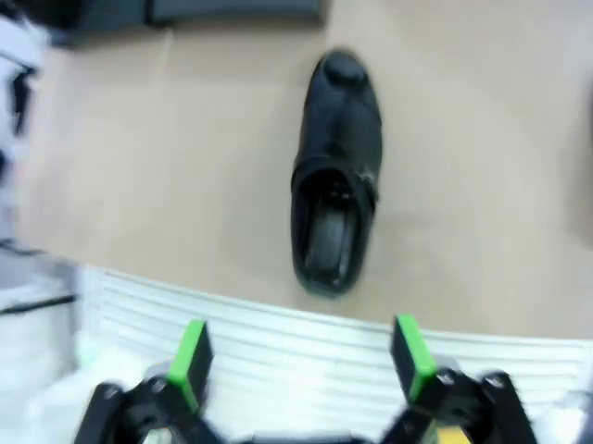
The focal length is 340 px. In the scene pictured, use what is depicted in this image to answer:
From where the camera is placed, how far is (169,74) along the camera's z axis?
1.336 feet

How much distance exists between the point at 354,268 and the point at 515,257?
215 millimetres

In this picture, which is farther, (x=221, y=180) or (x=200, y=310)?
(x=200, y=310)

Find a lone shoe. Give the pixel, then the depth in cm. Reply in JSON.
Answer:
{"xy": [335, 176], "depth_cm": 29.1}

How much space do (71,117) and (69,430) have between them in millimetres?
492

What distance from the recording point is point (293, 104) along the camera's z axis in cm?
38.2

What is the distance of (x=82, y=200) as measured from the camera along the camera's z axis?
17.22 inches

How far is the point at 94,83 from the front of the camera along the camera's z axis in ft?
1.413

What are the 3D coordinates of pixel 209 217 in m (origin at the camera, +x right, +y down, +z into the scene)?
(-0.105, -0.014, 0.403)

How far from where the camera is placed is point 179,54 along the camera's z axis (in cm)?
40.4

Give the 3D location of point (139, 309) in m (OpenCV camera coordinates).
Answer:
(-0.297, 0.152, 0.581)

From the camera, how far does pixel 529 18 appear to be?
0.323m

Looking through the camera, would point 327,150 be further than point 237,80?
No

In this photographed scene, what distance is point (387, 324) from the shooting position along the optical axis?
372mm

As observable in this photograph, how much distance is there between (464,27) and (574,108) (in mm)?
188

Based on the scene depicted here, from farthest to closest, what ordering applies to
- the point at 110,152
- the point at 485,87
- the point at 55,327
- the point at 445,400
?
the point at 55,327, the point at 110,152, the point at 485,87, the point at 445,400

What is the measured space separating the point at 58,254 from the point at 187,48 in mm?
376

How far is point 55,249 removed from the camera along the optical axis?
0.451 m
